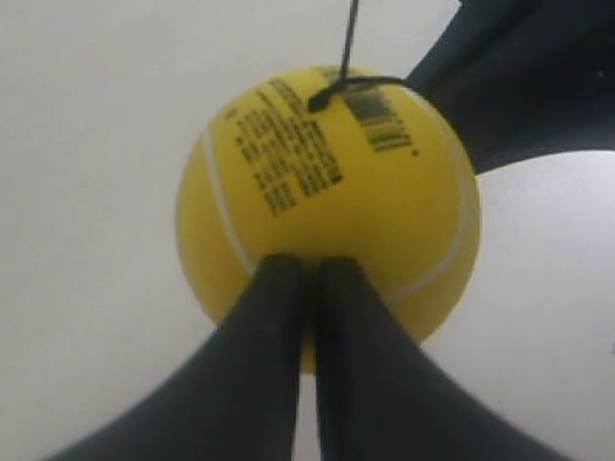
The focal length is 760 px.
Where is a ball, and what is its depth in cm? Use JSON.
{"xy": [325, 207], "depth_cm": 13.2}
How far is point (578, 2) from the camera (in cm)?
19.6
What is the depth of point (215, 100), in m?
0.457
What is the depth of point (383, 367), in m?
0.088
